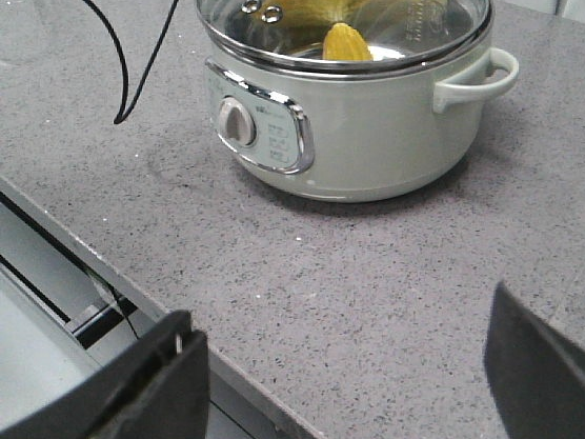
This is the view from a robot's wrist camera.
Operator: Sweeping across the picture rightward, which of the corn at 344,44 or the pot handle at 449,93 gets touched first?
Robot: the corn
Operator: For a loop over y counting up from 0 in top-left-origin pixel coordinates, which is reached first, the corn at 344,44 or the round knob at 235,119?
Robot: the corn
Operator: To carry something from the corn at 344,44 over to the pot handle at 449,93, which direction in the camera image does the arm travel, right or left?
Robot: right
